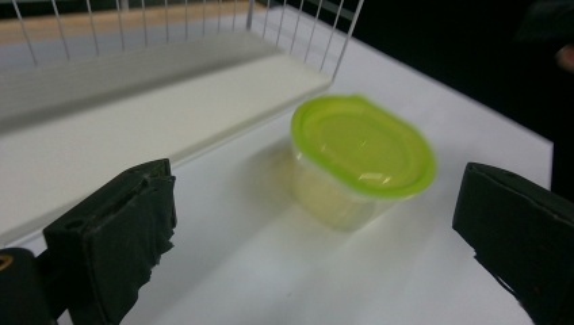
Q1. Depth to the spot at pixel (279, 133), please. Report lengths in cm. Roughly is fine.
A1. 29

Q2. Depth to the spot at pixel (502, 226), please. Report lengths in cm. Roughly is fine.
A2. 7

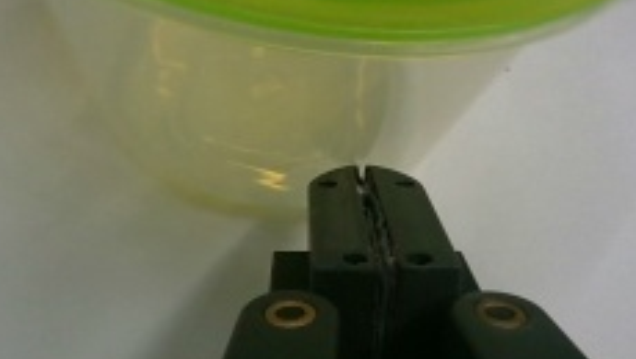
Q3. Depth to the spot at pixel (186, 299), please. Report lengths in cm. Roughly is fine.
A3. 12

Q4. Depth to the spot at pixel (45, 233), please. Report lengths in cm. Roughly is fine.
A4. 12

